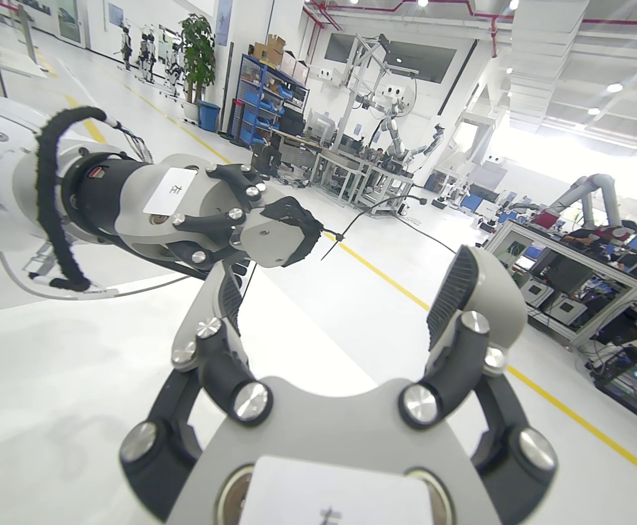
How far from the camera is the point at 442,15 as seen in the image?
15.834ft

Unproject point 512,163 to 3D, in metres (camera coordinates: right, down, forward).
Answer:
(4.314, -2.042, 5.468)

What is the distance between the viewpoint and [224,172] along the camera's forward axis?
152mm

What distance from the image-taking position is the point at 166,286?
441mm

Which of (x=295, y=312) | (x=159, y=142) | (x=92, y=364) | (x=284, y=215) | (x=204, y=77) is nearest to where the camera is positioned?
(x=284, y=215)

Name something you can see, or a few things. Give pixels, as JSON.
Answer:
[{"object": "zip tie", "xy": [340, 236]}]

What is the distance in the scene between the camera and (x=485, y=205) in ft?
19.100

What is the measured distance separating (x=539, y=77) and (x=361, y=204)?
4.201 metres

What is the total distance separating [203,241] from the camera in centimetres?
14.0

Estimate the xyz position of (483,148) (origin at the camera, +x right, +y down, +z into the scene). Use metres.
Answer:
(3.774, -2.518, 5.704)

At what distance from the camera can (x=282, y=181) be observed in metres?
3.824

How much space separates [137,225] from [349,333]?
60.11 inches

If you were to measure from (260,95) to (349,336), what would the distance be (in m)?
4.736

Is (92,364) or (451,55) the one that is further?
(451,55)

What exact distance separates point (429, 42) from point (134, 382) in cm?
750.2

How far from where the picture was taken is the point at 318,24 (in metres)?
5.909

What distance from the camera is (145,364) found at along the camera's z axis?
1.044 ft

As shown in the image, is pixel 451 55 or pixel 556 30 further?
pixel 451 55
